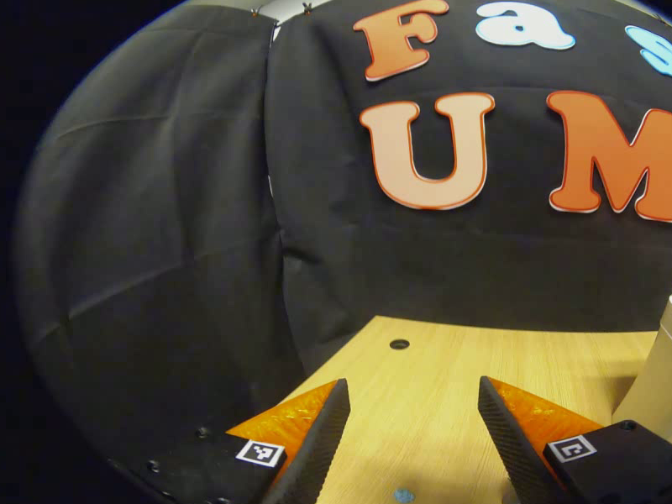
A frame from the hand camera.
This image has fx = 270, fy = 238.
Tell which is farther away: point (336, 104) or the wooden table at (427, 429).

Point (336, 104) is the farther one.

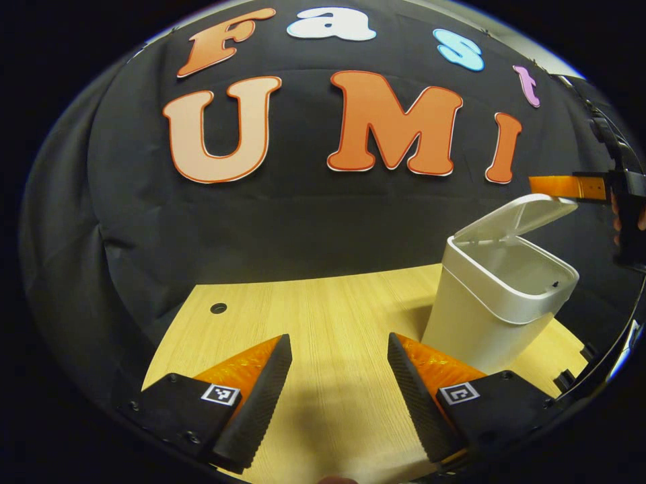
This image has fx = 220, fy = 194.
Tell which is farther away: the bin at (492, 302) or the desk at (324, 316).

The desk is the farther one.

